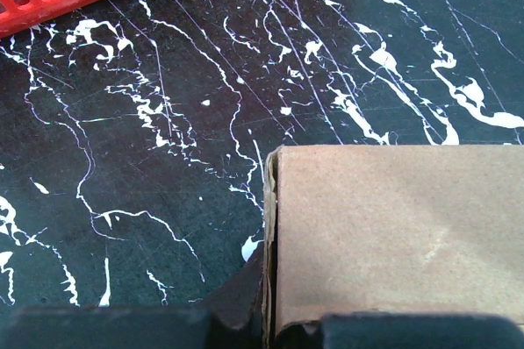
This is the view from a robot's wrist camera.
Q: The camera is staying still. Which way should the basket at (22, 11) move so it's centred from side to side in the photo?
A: right
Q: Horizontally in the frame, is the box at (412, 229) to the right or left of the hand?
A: right
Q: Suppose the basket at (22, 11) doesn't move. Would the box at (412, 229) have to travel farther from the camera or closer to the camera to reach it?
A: farther
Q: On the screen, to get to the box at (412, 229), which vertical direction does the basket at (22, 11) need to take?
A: down
